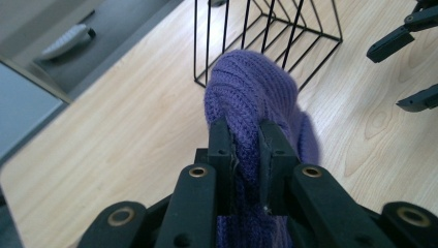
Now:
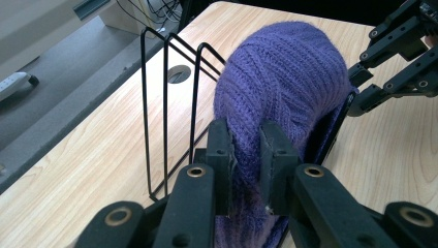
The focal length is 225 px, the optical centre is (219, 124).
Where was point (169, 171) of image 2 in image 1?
[209, 65]
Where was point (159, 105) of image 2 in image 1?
[202, 24]
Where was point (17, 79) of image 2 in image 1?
[79, 30]
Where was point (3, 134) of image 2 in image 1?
[72, 78]
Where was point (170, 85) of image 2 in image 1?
[213, 10]
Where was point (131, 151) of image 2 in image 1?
[181, 55]
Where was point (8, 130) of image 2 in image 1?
[75, 74]
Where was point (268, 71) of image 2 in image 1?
moved
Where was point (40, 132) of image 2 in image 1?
[99, 76]
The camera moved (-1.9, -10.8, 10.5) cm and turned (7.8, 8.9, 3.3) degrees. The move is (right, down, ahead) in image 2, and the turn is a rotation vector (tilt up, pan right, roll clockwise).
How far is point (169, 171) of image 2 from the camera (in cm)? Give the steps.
Same point in image 1: (209, 65)
Lens distortion: small
With the camera's turn undone = (209, 65) rotated by (-7.8, -8.9, -3.3) degrees = (172, 98)
Disparity in y = 98 − 171 = -73 px
Pixels from centre = 98 − 124 = -26 px
Depth = (focal length × move down − pixels from centre × move ahead) ÷ disparity = (225 × (-10.8) − (-26) × 10.5) ÷ (-73) = (-2430 − (-273)) ÷ (-73) = -2157 ÷ (-73) = 29.5 cm
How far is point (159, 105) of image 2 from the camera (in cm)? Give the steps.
Same point in image 1: (202, 24)
Lens distortion: small
With the camera's turn undone = (202, 24) rotated by (-7.8, -8.9, -3.3) degrees = (163, 59)
Disparity in y = 59 − 105 = -46 px
Pixels from centre = 59 − 124 = -65 px
Depth = (focal length × move down − pixels from centre × move ahead) ÷ disparity = (225 × (-10.8) − (-65) × 10.5) ÷ (-46) = (-2430 − (-682.5)) ÷ (-46) = -1747.5 ÷ (-46) = 38.0 cm
